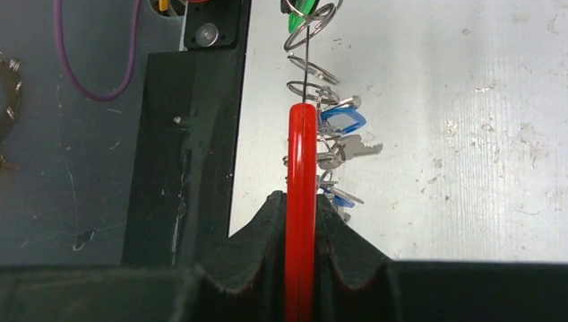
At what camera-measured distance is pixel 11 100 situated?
56.9cm

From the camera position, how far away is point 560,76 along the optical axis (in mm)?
340

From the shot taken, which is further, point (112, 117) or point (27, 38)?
point (27, 38)

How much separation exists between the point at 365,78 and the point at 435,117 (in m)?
0.082

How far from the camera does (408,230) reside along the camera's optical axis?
0.366 meters

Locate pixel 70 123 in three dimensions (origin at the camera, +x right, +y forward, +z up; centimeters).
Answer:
(-28.3, 52.9, 5.0)

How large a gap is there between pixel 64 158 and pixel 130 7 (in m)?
0.218

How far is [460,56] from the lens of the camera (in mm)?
373

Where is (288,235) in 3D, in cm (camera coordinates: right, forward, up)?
(0.1, 9.4, -1.8)

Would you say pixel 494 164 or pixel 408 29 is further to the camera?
pixel 408 29

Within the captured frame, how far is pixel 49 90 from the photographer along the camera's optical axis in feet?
1.808

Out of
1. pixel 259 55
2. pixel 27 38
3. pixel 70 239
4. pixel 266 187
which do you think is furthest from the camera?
pixel 27 38

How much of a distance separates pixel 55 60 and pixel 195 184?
29.5 cm

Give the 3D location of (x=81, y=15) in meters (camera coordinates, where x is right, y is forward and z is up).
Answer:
(-0.282, 0.554, 0.204)

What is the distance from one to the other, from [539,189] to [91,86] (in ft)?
1.754

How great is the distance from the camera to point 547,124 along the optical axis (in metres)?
0.338

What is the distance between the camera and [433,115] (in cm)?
37.4

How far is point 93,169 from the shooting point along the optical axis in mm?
504

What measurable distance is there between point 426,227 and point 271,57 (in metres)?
0.248

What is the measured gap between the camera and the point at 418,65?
1.265 ft

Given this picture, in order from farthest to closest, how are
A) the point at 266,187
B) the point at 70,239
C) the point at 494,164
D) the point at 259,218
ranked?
1. the point at 70,239
2. the point at 266,187
3. the point at 494,164
4. the point at 259,218

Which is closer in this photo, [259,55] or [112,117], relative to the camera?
[259,55]

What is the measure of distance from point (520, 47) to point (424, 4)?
4.11 inches
